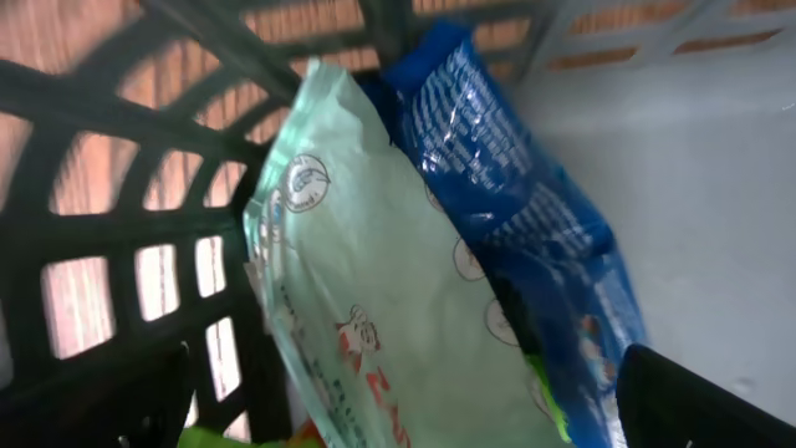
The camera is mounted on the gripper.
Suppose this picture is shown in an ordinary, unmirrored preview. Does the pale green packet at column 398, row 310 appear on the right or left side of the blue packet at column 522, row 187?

Left.

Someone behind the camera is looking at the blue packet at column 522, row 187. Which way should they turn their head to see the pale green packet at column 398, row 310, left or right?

Left.

